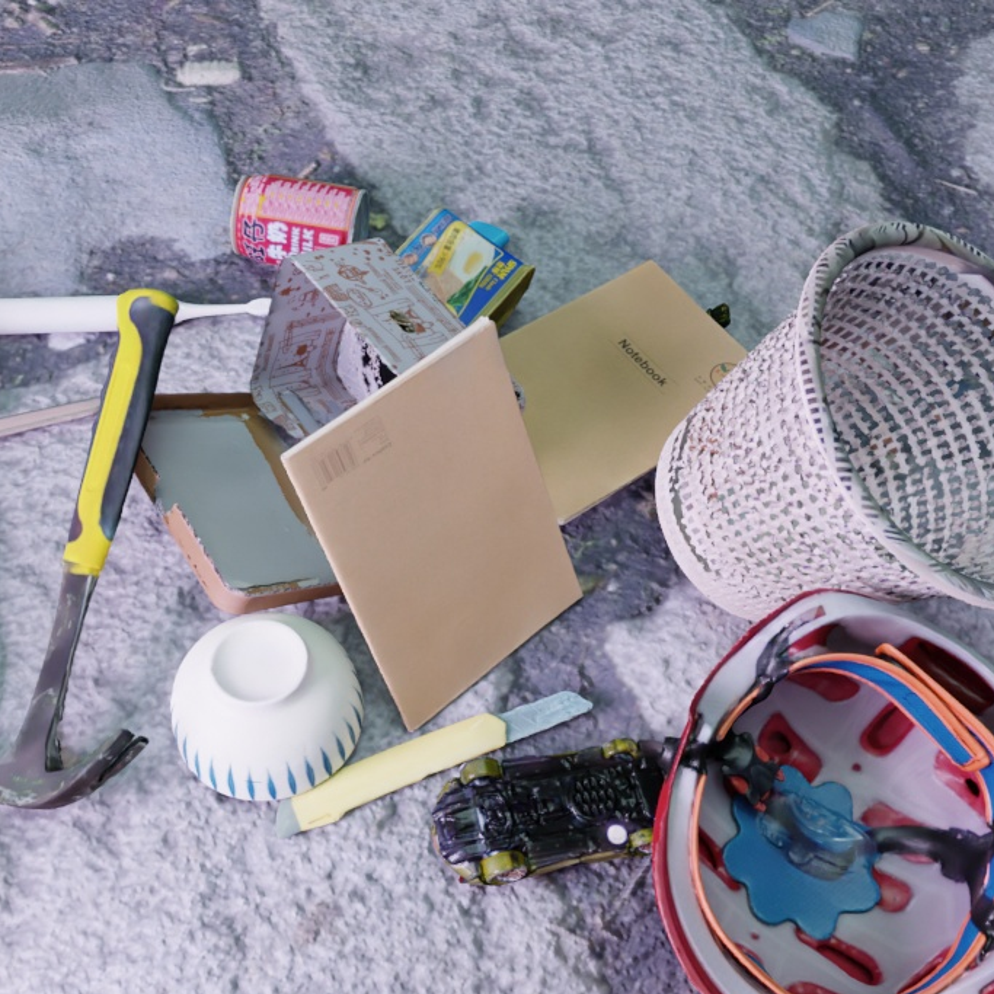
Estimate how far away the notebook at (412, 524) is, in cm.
79.1
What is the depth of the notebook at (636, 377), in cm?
93.1
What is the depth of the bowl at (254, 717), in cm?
79.6
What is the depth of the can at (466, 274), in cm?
96.9
